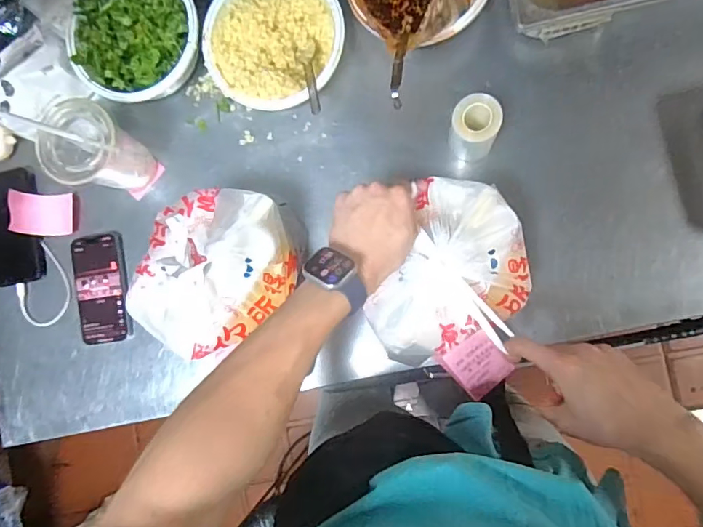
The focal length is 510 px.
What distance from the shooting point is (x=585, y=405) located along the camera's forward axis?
1.396 feet

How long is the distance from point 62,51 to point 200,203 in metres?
0.312

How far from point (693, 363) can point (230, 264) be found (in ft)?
4.253

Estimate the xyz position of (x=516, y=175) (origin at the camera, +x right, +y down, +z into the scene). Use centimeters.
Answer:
(20.3, -10.7, 62.9)

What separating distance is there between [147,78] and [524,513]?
0.642 meters

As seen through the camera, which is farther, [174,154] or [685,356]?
[685,356]

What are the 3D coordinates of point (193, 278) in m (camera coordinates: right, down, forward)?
(-0.169, 0.017, 0.544)

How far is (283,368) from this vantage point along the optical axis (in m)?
0.390

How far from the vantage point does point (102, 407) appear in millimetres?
690

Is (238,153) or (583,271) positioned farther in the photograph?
(238,153)

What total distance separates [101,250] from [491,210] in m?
0.511

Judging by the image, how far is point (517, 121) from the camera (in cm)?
63.5

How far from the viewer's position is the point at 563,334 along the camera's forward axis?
2.009 feet

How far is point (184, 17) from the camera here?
0.659 m

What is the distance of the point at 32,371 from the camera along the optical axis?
2.309 ft

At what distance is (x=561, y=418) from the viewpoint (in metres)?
0.451

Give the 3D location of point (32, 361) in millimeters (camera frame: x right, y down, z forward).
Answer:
(-443, 138, 703)

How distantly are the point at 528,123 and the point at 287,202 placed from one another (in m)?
0.318

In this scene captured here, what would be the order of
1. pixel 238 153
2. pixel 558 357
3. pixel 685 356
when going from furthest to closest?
1. pixel 685 356
2. pixel 238 153
3. pixel 558 357

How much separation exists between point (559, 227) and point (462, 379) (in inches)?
9.07

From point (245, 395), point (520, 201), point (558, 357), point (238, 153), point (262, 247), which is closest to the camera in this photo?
point (245, 395)

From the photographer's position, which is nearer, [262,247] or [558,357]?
[558,357]

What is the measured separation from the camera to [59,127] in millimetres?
602
